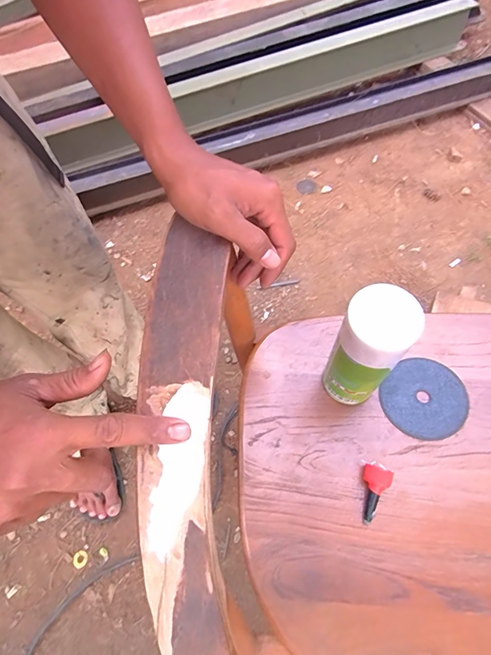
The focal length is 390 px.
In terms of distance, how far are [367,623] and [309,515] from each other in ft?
0.36

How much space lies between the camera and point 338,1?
5.351 feet

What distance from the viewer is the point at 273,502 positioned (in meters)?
0.44

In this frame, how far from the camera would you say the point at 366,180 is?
135.1cm

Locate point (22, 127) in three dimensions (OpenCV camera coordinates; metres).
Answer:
(-0.277, -0.248, 0.478)

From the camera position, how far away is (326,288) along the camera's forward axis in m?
1.12

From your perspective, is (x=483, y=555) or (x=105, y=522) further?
(x=105, y=522)

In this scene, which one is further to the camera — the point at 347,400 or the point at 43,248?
the point at 43,248

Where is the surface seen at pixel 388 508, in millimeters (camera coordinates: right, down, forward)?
(161, 203, 433)

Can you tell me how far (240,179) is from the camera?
30.9cm

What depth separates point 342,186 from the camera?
4.438 feet

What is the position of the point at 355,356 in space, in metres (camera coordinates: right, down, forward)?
(0.102, 0.027, 0.359)

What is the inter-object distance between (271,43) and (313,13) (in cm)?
20.3

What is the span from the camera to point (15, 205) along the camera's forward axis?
48.8cm

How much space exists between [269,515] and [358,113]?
54.20 inches

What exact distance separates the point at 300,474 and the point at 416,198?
1149 mm

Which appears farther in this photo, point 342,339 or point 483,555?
point 483,555

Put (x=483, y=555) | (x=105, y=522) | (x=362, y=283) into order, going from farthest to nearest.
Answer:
(x=362, y=283)
(x=105, y=522)
(x=483, y=555)

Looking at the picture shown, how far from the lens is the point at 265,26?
1582mm

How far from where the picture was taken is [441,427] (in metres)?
0.46

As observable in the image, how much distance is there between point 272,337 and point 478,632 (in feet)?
1.23

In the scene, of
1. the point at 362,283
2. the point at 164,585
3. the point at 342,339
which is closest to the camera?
the point at 164,585

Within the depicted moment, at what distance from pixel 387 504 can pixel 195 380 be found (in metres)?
0.30
